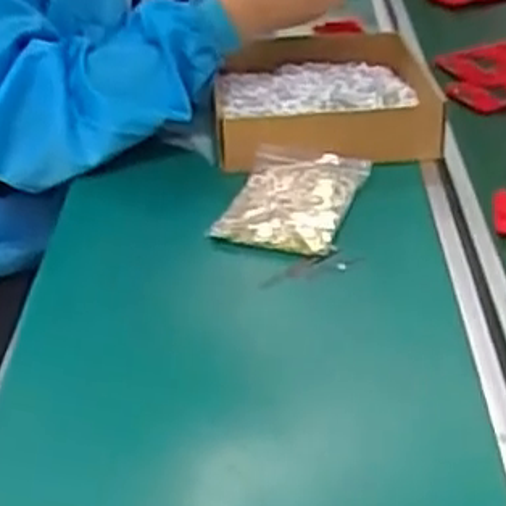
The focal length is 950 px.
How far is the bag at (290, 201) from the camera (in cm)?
77.6
